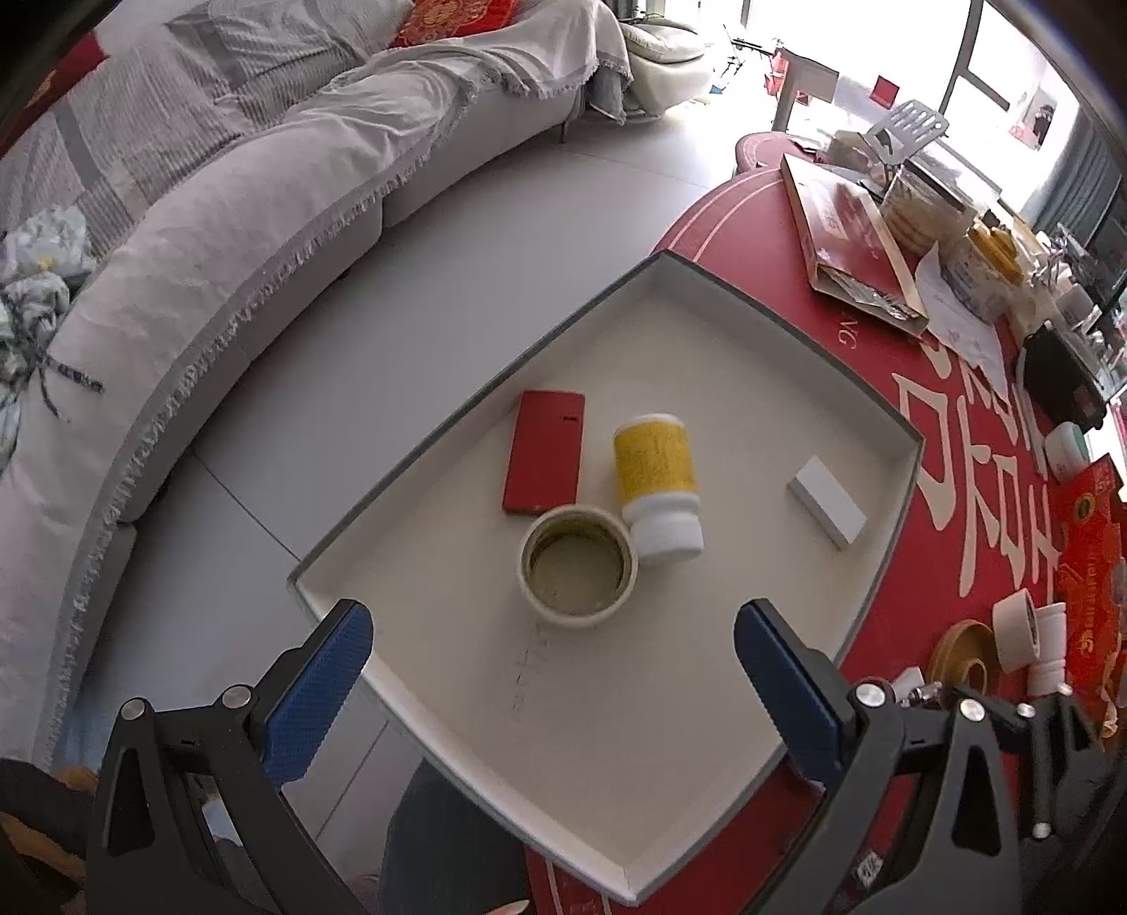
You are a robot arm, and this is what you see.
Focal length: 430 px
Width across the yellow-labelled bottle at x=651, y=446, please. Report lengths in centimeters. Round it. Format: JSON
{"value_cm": 3}
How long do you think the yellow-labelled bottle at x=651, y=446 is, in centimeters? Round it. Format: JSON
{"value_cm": 7}
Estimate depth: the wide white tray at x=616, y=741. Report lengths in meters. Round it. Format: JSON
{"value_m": 0.17}
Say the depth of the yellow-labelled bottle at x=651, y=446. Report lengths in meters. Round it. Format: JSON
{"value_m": 0.18}
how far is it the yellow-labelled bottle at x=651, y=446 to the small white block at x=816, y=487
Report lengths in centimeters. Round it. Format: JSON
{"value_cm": 10}
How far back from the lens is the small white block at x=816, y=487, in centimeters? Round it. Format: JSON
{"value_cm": 20}
